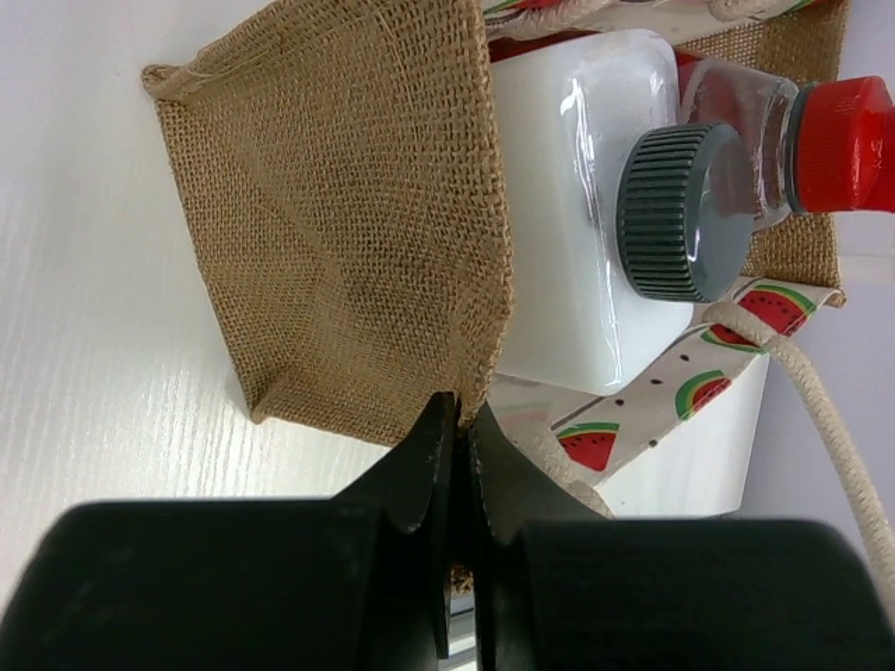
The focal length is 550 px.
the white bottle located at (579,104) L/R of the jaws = right
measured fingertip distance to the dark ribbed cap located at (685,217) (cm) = 7.8
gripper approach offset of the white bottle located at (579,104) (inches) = 0.7
